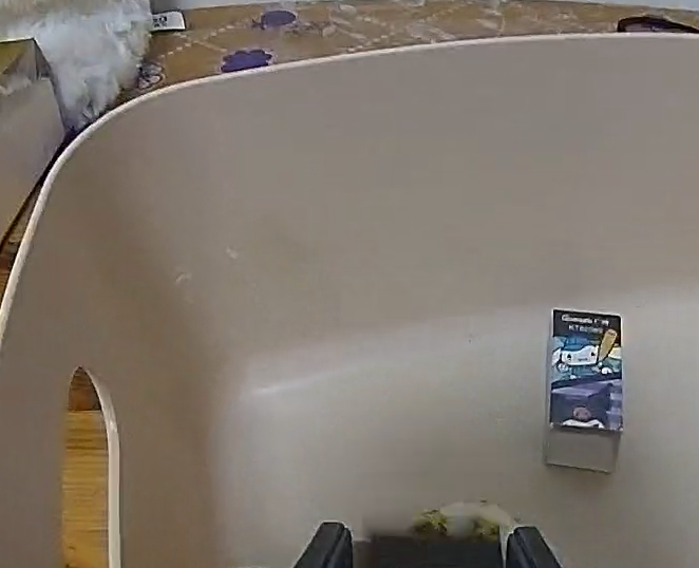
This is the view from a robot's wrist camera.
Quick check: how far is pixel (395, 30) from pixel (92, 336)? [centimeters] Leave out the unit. 34.5
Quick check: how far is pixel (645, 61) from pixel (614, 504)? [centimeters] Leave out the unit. 14.0
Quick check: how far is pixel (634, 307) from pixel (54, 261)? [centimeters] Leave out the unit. 20.9
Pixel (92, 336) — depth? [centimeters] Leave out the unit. 18.8
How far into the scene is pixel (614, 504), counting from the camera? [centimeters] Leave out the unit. 23.6
